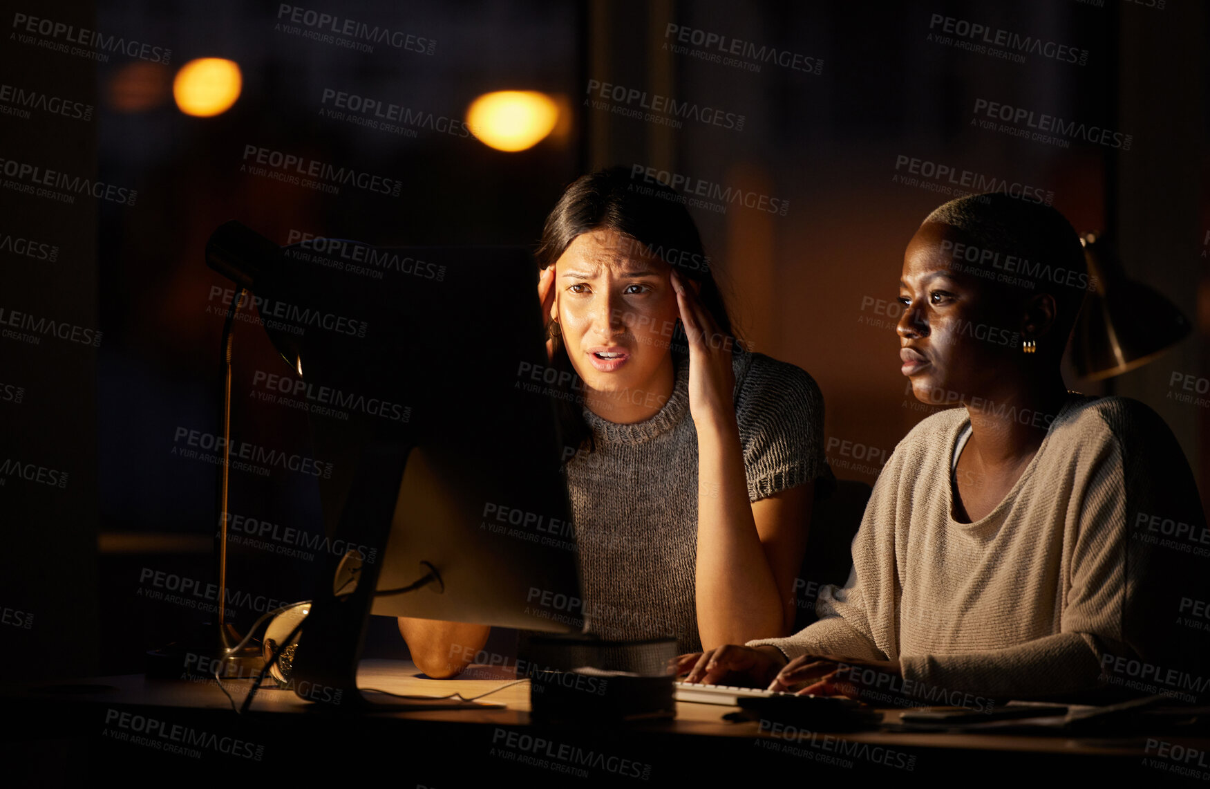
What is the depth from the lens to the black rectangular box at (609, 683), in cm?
405.1
